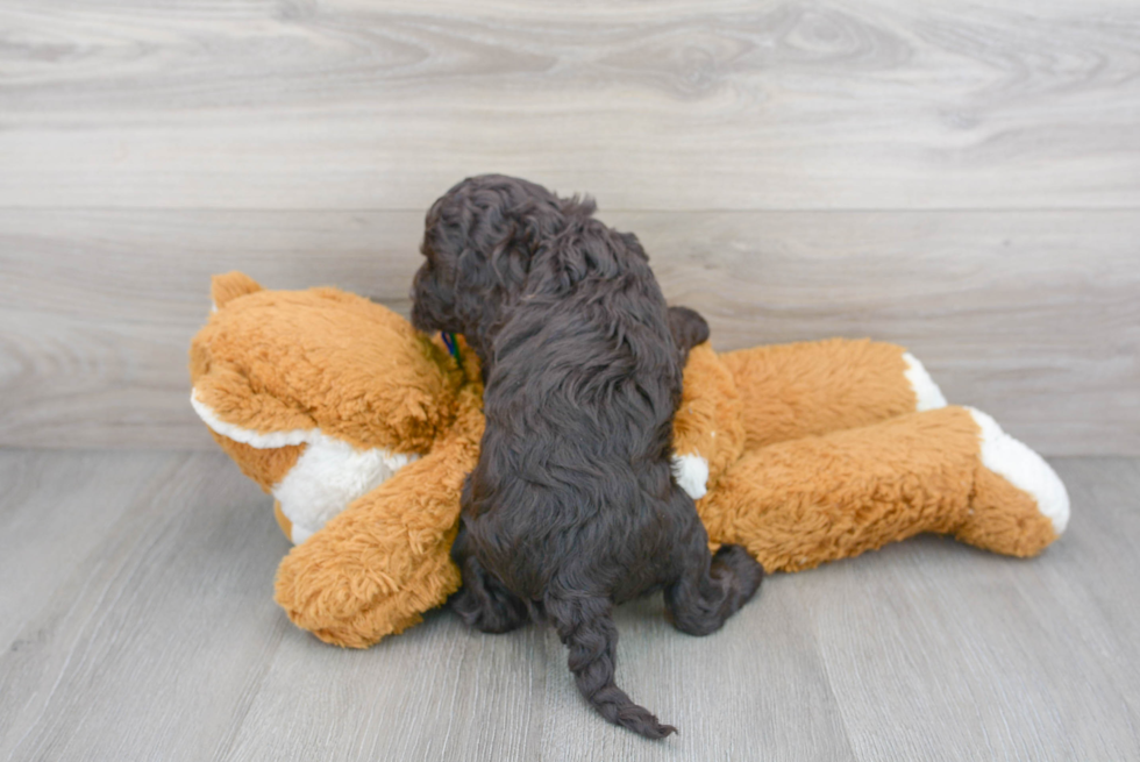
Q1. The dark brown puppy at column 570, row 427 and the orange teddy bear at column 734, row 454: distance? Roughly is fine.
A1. Around 17 centimeters.

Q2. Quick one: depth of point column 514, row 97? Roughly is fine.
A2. Around 90 centimeters.

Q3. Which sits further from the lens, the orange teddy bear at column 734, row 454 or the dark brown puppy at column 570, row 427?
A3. The orange teddy bear.

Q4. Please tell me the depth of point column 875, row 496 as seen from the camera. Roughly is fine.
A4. Around 83 centimeters.

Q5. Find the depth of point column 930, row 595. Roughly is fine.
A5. Around 83 centimeters.

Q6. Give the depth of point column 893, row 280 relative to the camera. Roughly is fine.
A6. Around 95 centimeters.

